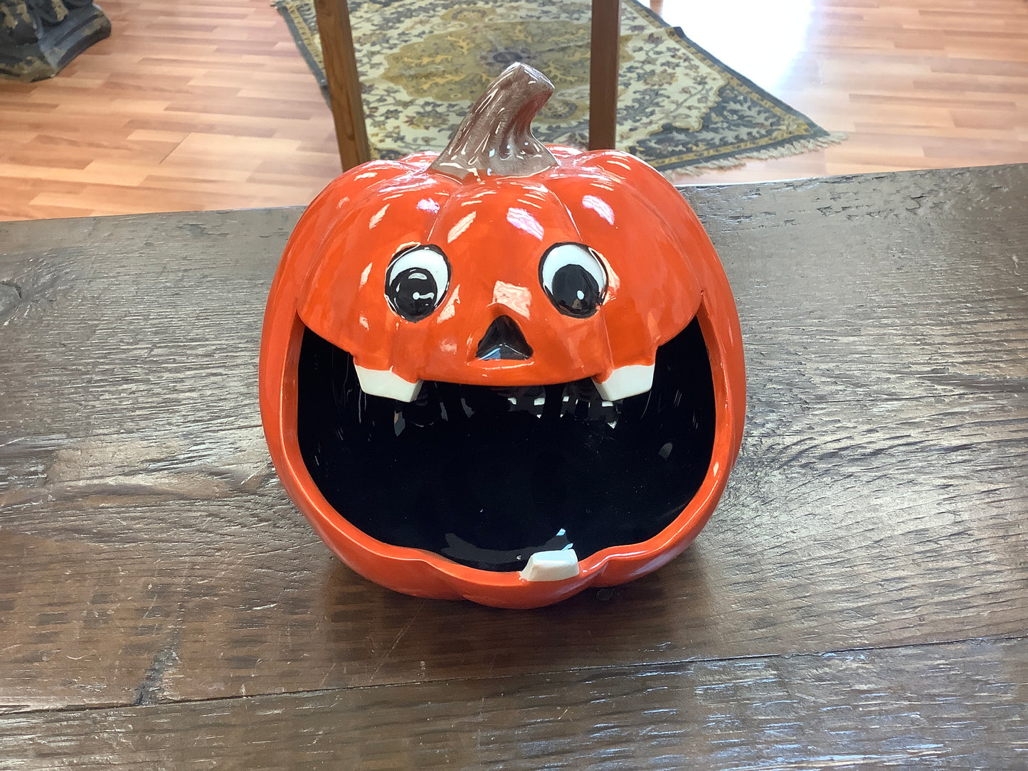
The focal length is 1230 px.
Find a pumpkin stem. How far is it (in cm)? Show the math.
Position in the image: (501, 129)
Endpoints: (462, 180), (543, 74)
Size in pixels = √((543 - 462)² + (180 - 74)²) = 133 px
Actual size ≈ 6.8 cm
Depth = focal length · actual size / size in pixels = 1230 · 6.8 / 133 = 62.9 cm
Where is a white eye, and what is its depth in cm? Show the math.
Position in the image: (573, 279)
Endpoints: (555, 246), (592, 314)
Size in pixels = √((592 - 555)² + (314 - 246)²) = 77 px
Actual size ≈ 3.6 cm
Depth = focal length · actual size / size in pixels = 1230 · 3.6 / 77 = 57.5 cm
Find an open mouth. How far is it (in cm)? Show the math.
Position in the image: (507, 459)
Endpoints: (303, 459), (711, 456)
Size in pixels = √((711 - 303)² + (459 - 456)²) = 408 px
Actual size ≈ 21.8 cm
Depth = focal length · actual size / size in pixels = 1230 · 21.8 / 408 = 65.7 cm
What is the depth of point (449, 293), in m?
0.56
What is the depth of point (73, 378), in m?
0.78
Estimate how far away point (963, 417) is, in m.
0.72
